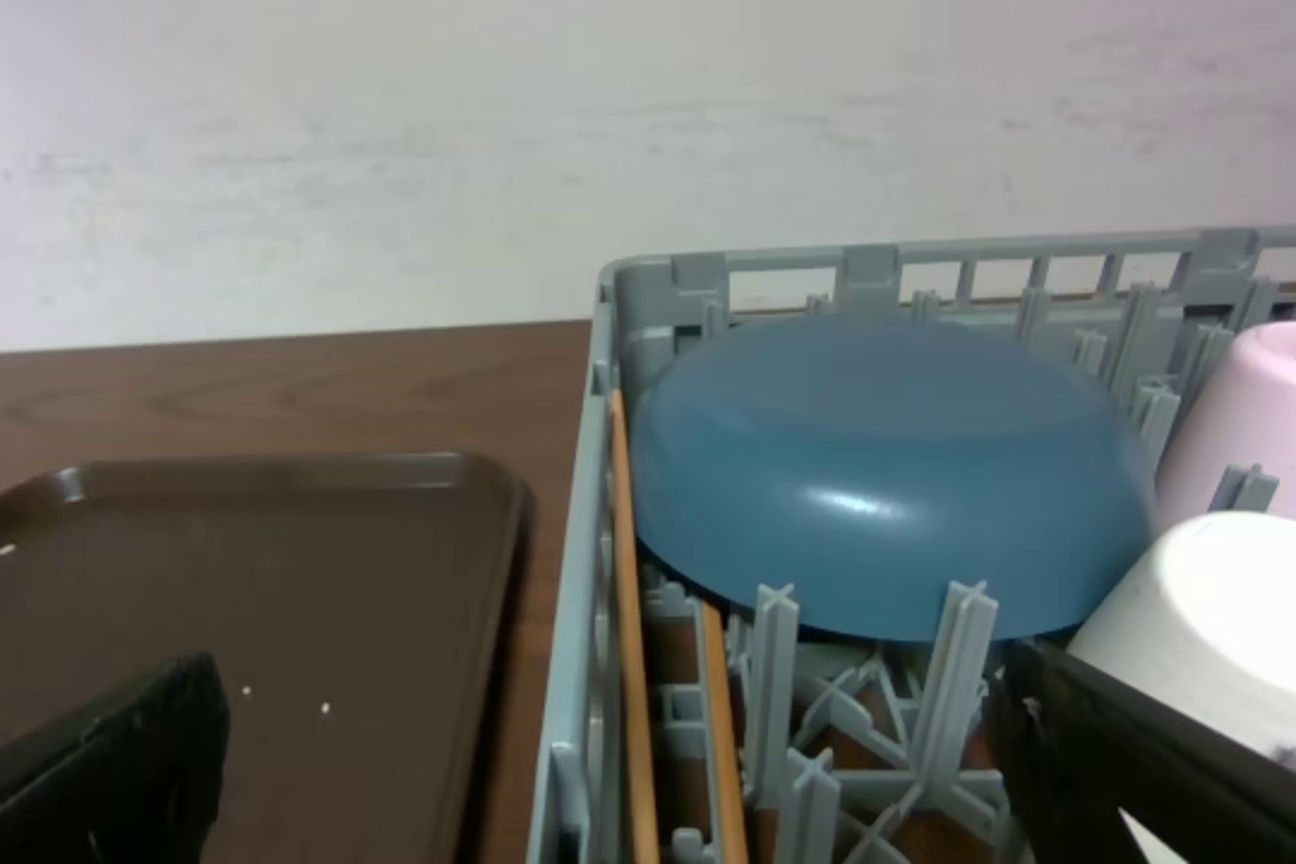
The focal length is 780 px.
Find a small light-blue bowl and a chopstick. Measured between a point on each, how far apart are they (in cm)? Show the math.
Small light-blue bowl: at (877, 459), depth ≈ 24.1 cm
Chopstick: at (632, 637), depth ≈ 24.6 cm
Gap across the image ≈ 9.4 cm
Depth gap = 24.6 − 24.1 = 0.5 cm
Straight-line distance = √(gap across the image² + depth gap²) = √(9.4² + 0.5²) = 9.4 cm
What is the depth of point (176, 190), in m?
0.577
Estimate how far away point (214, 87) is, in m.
0.540
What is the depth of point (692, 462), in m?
0.270
